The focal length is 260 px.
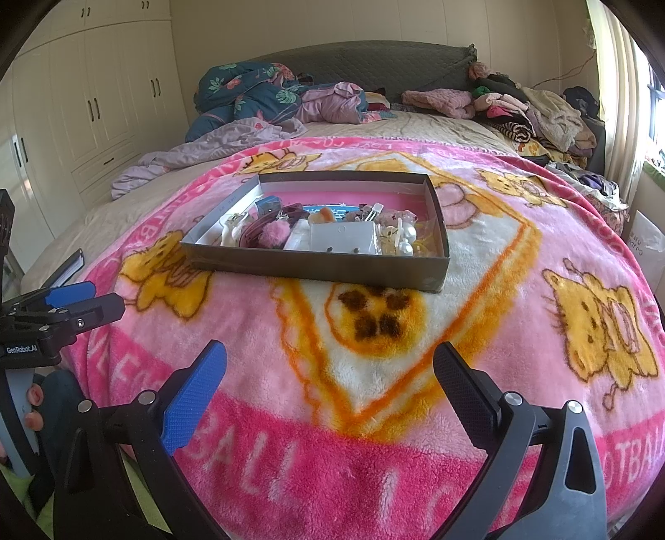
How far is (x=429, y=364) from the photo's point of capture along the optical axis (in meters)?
0.18

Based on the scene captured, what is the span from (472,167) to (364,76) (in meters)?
1.63

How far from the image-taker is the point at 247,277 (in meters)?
0.27

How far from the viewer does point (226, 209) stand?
0.37m

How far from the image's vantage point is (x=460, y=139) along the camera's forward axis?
0.83 metres

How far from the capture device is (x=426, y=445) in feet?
0.45

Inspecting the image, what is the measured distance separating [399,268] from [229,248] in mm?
172

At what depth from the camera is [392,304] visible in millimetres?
229

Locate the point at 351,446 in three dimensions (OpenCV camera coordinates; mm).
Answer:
(13, 120, 145)

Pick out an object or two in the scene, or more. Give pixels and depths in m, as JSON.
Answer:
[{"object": "pink pompom", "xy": [272, 234], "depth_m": 0.283}, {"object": "shallow dark box", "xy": [315, 266], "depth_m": 0.246}]

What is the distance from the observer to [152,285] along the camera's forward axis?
27.6 centimetres

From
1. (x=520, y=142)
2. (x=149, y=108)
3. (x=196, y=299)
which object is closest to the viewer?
(x=196, y=299)

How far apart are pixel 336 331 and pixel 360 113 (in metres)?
1.19

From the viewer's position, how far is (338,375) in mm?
189

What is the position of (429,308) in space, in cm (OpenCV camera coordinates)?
(8.9, 3.5, 22.1)

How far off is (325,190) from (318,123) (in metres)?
1.01

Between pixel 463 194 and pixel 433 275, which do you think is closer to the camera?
pixel 433 275

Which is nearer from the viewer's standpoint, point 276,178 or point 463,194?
point 463,194
